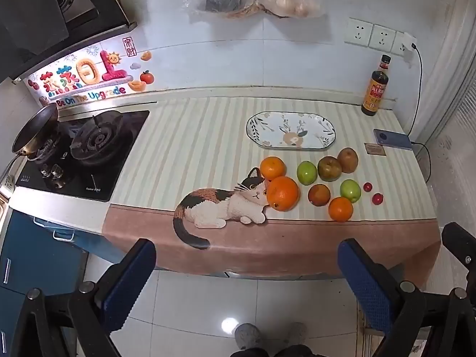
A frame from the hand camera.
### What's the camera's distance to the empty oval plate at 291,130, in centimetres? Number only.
67.6

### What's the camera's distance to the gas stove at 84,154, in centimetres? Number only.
64.1

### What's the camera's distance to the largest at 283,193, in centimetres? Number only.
49.4

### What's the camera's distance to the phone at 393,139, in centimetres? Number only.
64.7

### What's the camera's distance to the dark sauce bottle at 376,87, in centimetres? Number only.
62.2

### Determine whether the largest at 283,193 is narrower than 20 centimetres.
Yes.

